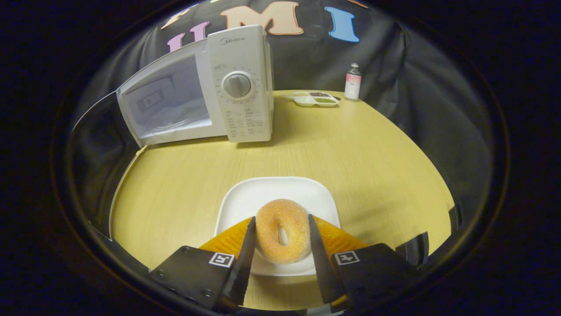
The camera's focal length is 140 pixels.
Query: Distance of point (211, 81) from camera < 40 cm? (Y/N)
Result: Y
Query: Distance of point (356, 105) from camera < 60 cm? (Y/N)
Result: Y
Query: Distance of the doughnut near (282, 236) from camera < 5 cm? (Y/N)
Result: N
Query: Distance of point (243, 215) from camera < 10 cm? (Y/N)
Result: N
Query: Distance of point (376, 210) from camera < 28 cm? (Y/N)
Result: Y
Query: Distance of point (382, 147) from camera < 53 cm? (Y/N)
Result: Y
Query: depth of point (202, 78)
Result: It's roughly 18.1 cm from the lens.
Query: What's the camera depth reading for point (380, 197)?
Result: About 17.1 cm.
